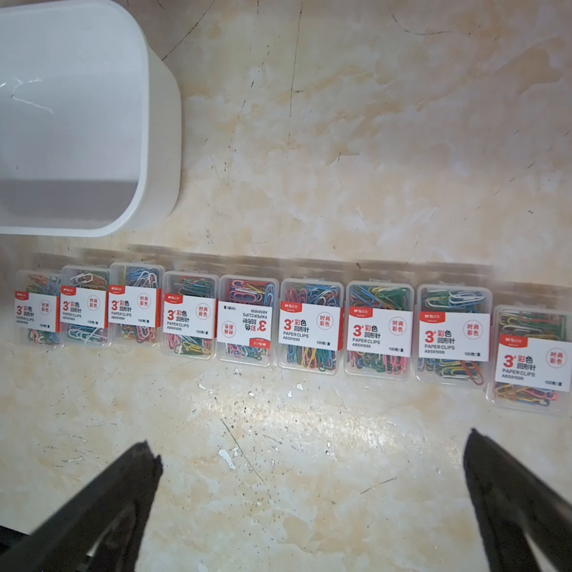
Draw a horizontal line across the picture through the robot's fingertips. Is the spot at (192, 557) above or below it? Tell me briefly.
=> In the picture, the spot at (192, 557) is below the robot's fingertips.
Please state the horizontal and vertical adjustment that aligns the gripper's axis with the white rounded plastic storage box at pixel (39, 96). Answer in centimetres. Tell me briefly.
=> It's 27.5 cm left and 9.6 cm up.
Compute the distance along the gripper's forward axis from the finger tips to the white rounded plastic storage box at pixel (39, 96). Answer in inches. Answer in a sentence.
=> The fingertips would come level with the white rounded plastic storage box at pixel (39, 96) after a forward move of 11.7 in.
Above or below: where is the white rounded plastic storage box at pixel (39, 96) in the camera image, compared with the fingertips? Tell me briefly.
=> The white rounded plastic storage box at pixel (39, 96) appears above the fingertips in the camera image.
